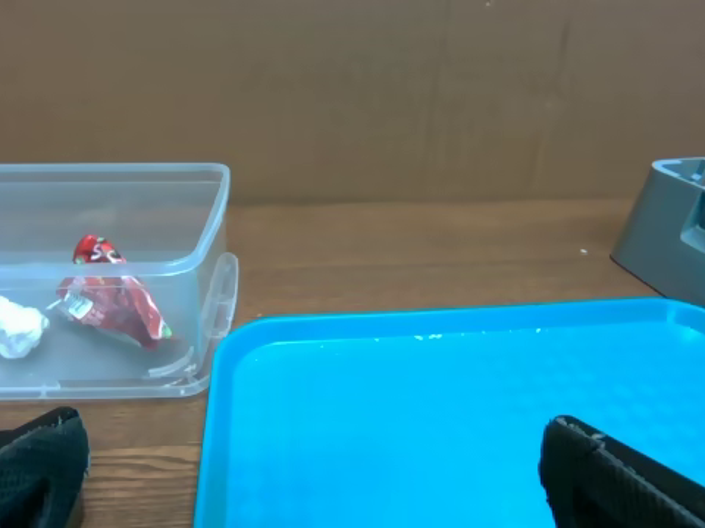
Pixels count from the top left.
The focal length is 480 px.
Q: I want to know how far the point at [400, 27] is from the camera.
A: About 21 in.
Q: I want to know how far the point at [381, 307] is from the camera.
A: About 17 in.
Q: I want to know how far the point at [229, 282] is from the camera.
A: About 17 in.
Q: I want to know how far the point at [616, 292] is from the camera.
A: About 19 in.
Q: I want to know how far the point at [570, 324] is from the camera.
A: About 16 in.
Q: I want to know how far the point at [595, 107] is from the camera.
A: About 24 in.
